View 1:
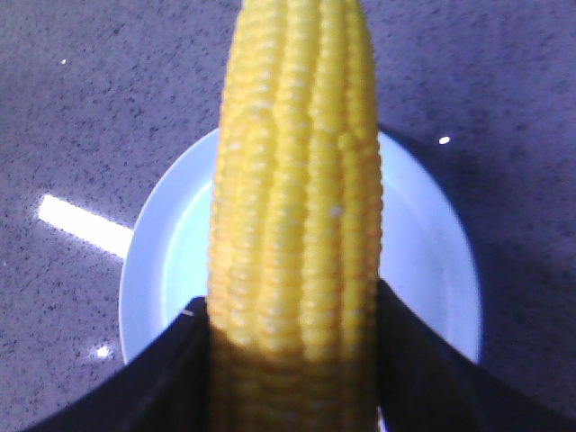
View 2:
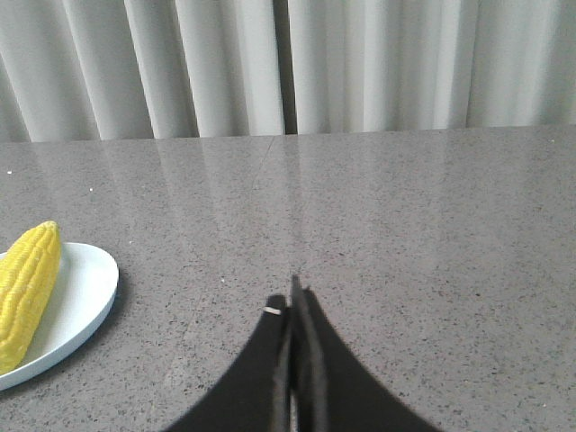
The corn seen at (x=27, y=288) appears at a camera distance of 36.3 centimeters.
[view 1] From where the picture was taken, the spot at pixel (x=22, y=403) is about 29.0 centimeters away.
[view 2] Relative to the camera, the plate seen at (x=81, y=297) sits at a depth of 40.5 centimeters.
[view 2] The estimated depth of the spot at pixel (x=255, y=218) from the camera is 51.5 centimeters.
